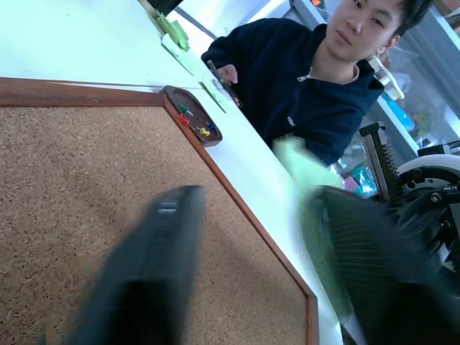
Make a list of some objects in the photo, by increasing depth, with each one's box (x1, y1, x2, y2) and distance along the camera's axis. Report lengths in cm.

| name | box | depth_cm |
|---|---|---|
| cork board | [0, 107, 314, 345] | 15.6 |
| brown wooden tray | [160, 86, 223, 147] | 37.6 |
| green paper | [154, 12, 190, 52] | 54.6 |
| green paper | [201, 79, 229, 113] | 60.5 |

